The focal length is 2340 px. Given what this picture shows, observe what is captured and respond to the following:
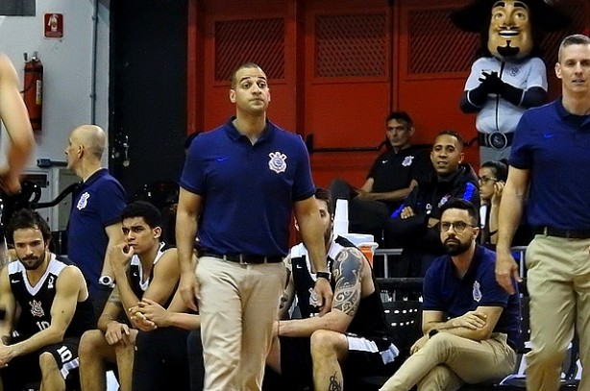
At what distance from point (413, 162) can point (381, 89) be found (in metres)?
2.41

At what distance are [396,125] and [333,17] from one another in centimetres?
264

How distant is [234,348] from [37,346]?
321cm

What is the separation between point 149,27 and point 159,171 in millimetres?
1593

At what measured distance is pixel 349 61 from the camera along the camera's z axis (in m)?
24.3

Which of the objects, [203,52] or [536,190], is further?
[203,52]

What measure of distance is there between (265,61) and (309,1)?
2.70ft

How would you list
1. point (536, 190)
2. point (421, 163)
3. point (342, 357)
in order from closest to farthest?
point (536, 190)
point (342, 357)
point (421, 163)

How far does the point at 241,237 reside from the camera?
531 inches

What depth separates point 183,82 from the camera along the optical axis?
83.1 feet

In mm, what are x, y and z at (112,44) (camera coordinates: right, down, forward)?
(-1977, -1638, 25412)

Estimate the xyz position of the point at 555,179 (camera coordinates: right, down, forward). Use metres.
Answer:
(1.37, -0.09, 12.30)

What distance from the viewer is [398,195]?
21.4 metres

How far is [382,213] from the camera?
2070 cm

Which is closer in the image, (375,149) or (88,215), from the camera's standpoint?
(88,215)

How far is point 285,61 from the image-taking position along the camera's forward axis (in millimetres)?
24583

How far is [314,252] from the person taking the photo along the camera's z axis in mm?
13970

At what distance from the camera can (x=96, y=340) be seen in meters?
16.2

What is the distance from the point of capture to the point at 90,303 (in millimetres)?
17098

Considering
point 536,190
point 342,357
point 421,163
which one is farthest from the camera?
point 421,163

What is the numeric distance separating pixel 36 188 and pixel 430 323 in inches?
325

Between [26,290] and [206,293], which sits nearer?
[206,293]

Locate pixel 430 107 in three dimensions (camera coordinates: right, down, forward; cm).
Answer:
(137, -89, 2360)
